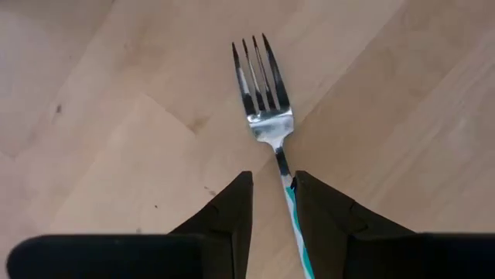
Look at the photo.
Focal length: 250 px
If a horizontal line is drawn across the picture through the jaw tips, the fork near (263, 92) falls above it.
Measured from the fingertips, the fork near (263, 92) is 69 mm away.
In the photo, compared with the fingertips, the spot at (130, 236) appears lower.
